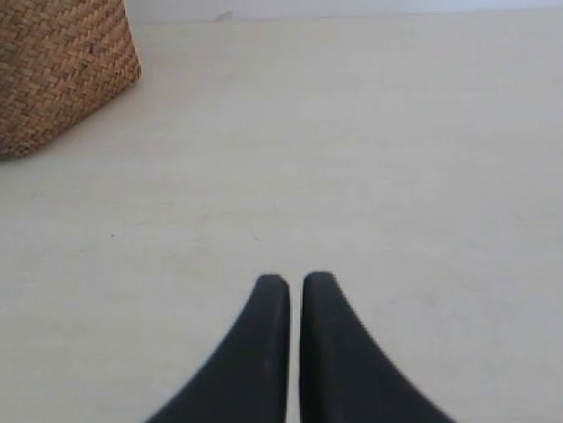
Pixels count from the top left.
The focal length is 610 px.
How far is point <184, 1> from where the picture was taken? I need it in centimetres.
69.5 centimetres
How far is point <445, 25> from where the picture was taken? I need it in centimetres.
62.7 centimetres
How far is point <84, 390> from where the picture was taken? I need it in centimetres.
33.3 centimetres
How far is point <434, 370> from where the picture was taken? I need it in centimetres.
31.5 centimetres
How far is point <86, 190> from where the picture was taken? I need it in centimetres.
47.4 centimetres
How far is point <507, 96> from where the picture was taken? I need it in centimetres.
50.5 centimetres
